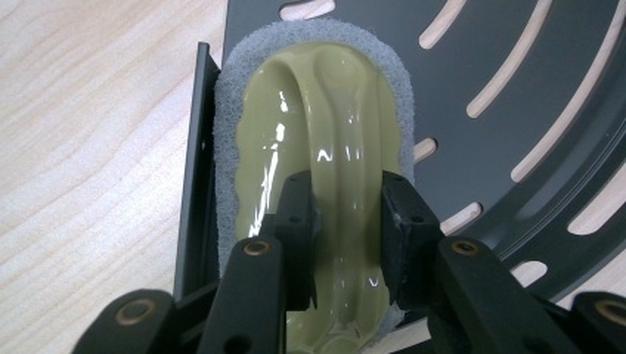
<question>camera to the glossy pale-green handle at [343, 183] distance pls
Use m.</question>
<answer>0.090 meters</answer>
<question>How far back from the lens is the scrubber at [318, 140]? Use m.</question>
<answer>0.088 meters</answer>
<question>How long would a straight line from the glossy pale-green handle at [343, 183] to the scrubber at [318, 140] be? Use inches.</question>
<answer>0.5 inches</answer>
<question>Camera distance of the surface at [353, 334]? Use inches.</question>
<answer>3.7 inches</answer>
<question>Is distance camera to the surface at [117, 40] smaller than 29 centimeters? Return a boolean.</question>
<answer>true</answer>
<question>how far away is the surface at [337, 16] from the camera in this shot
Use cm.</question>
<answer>14.5 centimeters</answer>
